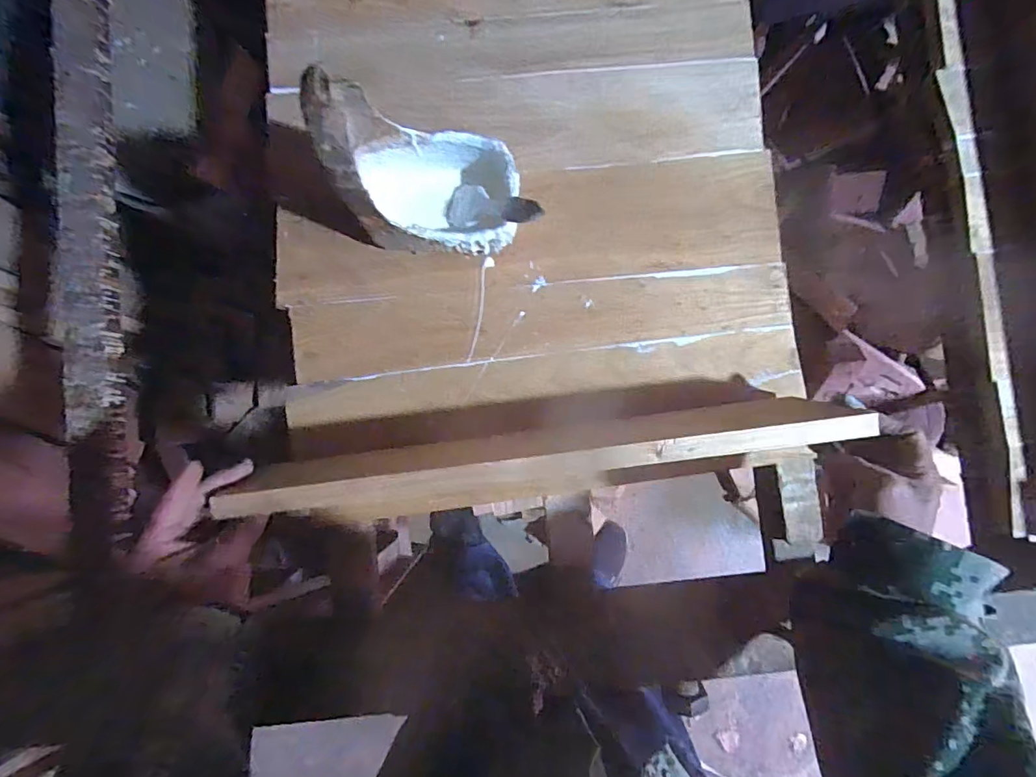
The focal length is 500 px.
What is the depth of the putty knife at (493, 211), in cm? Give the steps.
Edge pixels: (445, 208), (542, 207)
True span across the line of sight ≈ 9.6 cm
Apparent span = √((542 - 445)² + (208 - 207)²) = 97 px
Distance from the camera = focal length × true span / apparent span = 500 × 9.6 / 97 = 49.5 cm
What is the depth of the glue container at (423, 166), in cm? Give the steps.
Edge pixels: (298, 98), (520, 190)
True span across the line of sight ≈ 21.9 cm
Apparent span = √((520 - 298)² + (190 - 98)²) = 240 px
Distance from the camera = focal length × true span / apparent span = 500 × 21.9 / 240 = 45.6 cm
